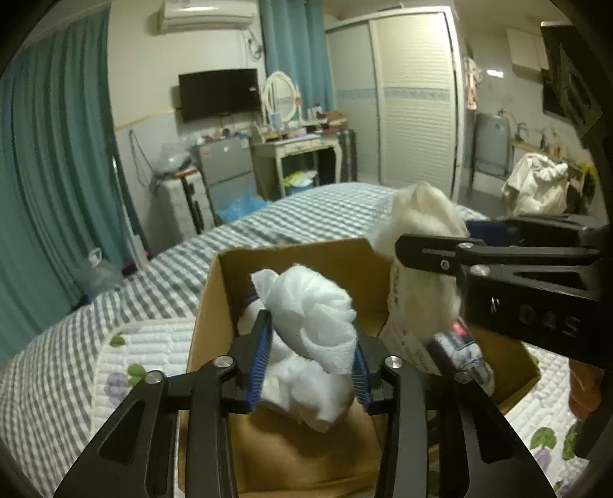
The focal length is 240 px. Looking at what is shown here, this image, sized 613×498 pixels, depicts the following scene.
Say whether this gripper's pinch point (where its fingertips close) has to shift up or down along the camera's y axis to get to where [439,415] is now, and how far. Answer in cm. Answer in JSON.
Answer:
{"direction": "down", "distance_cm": 2.0}

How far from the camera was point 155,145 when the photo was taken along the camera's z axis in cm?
139.2

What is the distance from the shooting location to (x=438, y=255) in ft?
0.32

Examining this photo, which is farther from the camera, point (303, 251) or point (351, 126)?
point (351, 126)

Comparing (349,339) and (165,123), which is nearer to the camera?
(349,339)

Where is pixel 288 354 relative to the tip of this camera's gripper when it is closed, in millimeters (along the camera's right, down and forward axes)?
(-12, 44, 50)

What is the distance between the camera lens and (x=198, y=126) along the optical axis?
1.55 meters

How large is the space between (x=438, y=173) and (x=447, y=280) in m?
2.25

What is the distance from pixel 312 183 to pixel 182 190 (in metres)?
1.18

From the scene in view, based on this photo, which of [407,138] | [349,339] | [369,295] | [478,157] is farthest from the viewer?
[478,157]

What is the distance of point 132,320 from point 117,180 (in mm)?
1714

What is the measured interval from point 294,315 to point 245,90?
2.18 meters

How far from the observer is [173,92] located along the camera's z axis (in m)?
1.29

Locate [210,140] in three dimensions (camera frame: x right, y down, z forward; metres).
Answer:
(-0.661, -0.830, 1.435)

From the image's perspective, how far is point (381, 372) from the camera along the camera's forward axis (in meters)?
0.07

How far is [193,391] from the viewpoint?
60mm

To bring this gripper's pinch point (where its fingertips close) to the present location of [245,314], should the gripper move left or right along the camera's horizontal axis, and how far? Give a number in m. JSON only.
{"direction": "left", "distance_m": 0.050}

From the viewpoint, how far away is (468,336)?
0.14m

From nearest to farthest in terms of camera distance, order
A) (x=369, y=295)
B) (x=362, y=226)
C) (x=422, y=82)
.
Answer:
1. (x=369, y=295)
2. (x=362, y=226)
3. (x=422, y=82)

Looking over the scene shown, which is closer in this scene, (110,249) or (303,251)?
(303,251)

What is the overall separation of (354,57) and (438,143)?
1290 mm

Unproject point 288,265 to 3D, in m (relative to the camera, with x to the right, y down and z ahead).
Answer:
(-0.013, 0.007, 0.209)

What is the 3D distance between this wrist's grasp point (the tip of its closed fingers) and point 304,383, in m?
0.07

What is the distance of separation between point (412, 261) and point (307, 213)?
390mm

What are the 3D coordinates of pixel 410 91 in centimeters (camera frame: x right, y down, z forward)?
(98.2, -152.8, 161.7)

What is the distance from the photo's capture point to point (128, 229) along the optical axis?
1.42 metres

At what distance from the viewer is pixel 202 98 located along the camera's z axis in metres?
1.42
